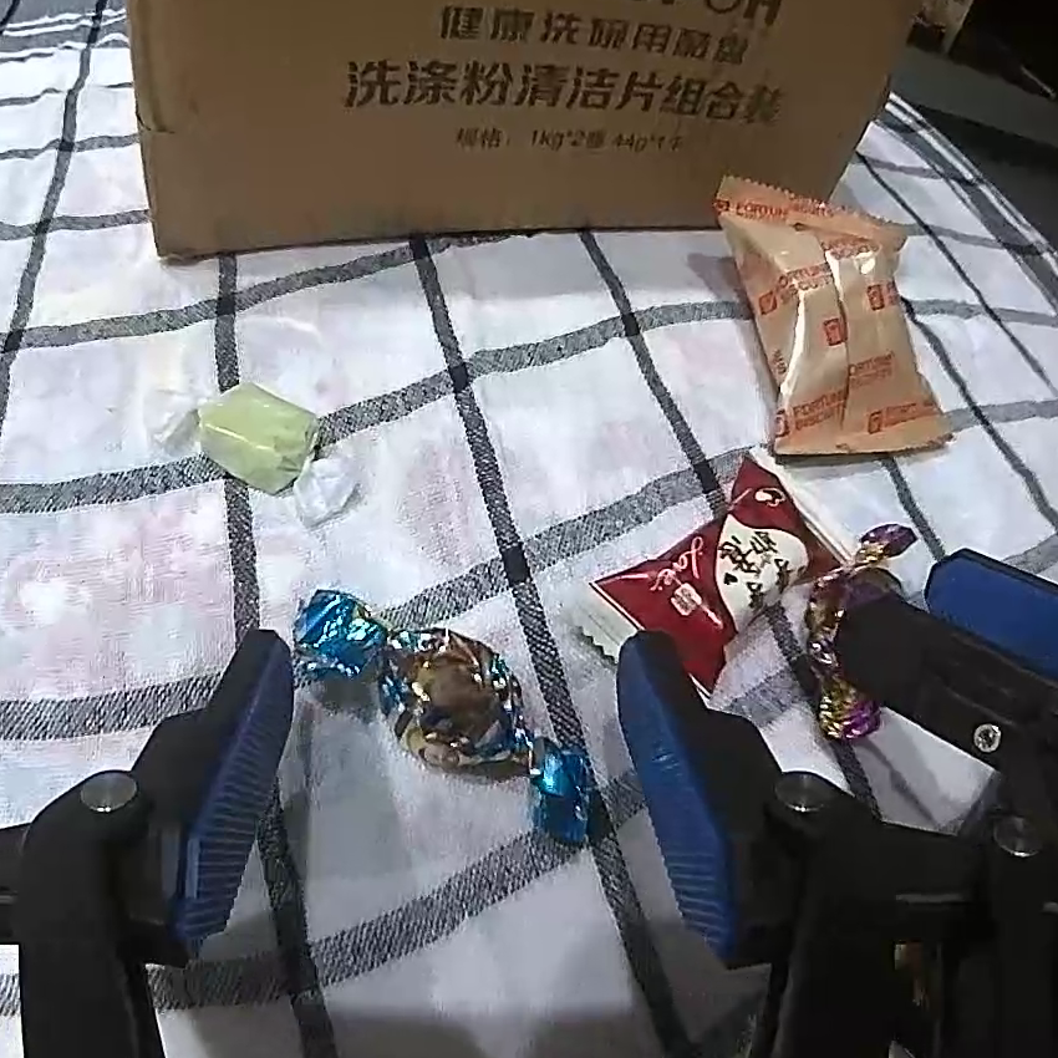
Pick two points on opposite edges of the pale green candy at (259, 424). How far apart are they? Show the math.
Physical span ≈ 1.9 cm
Opposite edges: (232, 474), (275, 397)
Span in the image = sqrt((275 - 232)^2 + (474 - 397)^2) = 88 px
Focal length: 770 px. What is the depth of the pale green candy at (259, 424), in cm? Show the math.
Depth = focal length * physical span / span in the image = 770 * 1.9 / 88 = 16.6 cm
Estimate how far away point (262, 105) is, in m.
0.167
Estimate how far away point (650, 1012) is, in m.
0.103
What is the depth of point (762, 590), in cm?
13.9
